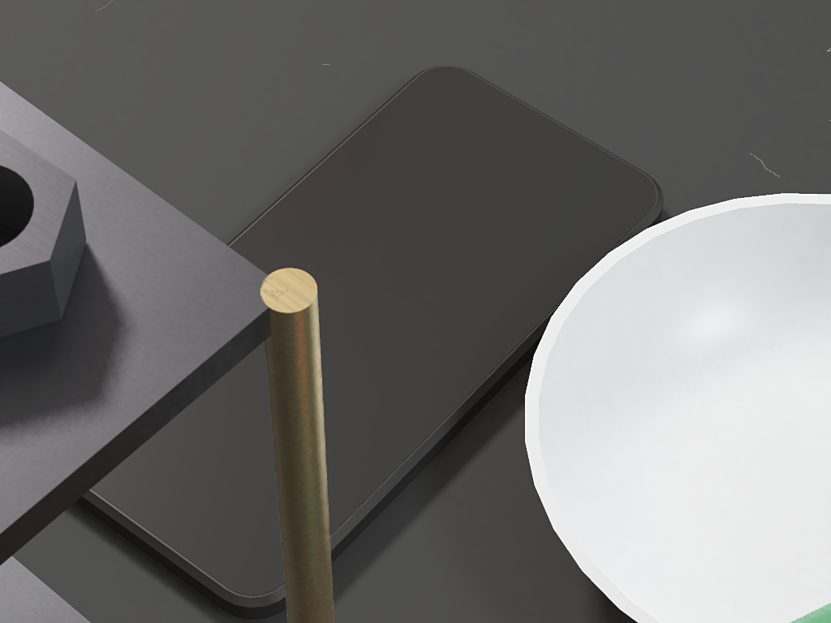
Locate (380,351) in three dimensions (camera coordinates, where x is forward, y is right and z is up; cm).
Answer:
(53.7, -0.8, -0.9)

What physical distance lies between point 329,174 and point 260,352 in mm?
56

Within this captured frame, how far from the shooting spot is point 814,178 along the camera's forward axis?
1.906 feet

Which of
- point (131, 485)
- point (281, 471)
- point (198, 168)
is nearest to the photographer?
point (281, 471)

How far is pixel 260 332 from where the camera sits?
0.33 meters

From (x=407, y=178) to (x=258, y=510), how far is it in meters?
0.10

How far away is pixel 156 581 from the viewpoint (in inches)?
20.05

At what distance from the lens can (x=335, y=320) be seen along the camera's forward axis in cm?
54.3

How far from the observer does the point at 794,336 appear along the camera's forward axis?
54.3 centimetres

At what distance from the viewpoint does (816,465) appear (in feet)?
1.72

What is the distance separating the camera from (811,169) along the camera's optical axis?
58.3 cm

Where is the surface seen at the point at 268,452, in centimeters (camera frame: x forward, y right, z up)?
(52.0, -3.3, -3.1)

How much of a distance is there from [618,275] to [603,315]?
10 millimetres

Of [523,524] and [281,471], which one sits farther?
[523,524]

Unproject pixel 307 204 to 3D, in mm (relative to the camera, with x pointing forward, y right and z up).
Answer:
(565, -26, 26)

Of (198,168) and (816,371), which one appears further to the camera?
(198,168)

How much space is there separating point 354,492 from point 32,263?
0.670 ft

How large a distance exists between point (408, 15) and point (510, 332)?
11.5cm

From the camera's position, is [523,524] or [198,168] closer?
[523,524]

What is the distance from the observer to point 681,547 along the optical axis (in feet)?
1.67

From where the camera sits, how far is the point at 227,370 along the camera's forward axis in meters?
0.33

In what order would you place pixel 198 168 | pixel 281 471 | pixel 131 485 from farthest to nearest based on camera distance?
pixel 198 168
pixel 131 485
pixel 281 471

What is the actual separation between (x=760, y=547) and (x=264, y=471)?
0.11 meters
